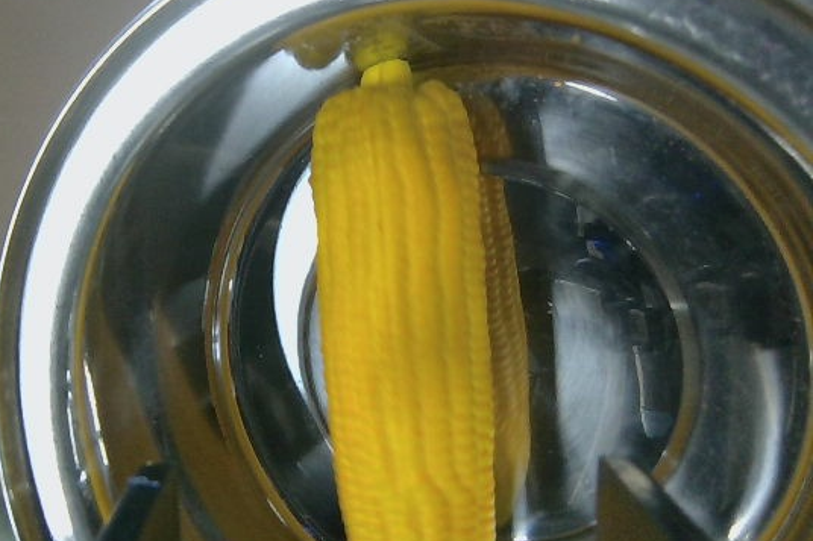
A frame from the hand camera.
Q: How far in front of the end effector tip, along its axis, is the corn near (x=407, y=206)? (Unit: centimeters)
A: 2.7
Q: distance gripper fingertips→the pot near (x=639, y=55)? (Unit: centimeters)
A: 10.8
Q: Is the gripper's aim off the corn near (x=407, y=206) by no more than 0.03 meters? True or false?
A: false
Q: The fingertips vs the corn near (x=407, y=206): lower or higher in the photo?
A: lower
